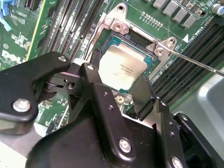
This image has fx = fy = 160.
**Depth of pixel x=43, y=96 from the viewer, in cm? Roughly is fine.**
about 10cm

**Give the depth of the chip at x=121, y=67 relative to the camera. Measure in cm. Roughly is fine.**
about 15cm

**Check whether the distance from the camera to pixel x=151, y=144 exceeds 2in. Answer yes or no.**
yes

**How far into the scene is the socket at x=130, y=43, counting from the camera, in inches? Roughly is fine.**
about 6in

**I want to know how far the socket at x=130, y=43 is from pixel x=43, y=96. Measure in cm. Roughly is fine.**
about 9cm

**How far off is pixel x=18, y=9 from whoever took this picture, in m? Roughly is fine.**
about 0.13m

